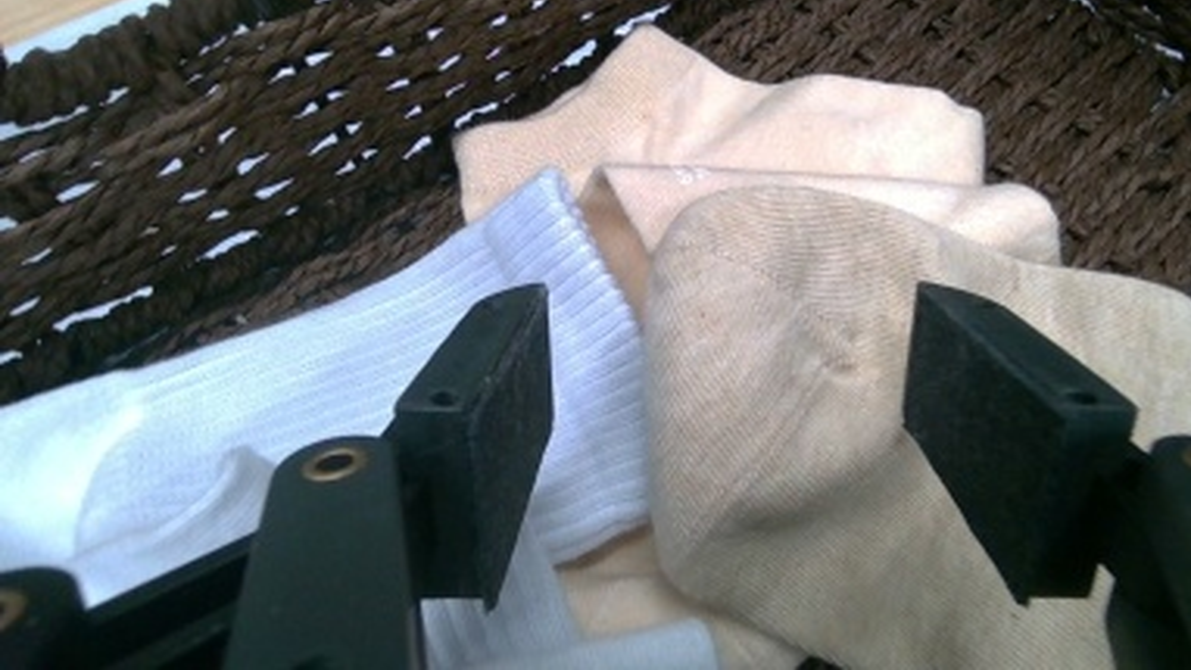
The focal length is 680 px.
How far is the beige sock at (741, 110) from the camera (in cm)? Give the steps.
Actual size ≈ 11.2 cm
Opposite edges: (467, 131), (943, 96)
Apparent size = √((943 − 467)² + (131 − 96)²) = 477 px
Depth = focal length × actual size ÷ apparent size = 680 × 11.2 ÷ 477 = 16.0 cm
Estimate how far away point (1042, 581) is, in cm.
6.9
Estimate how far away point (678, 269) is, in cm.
11.0
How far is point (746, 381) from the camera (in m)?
0.106
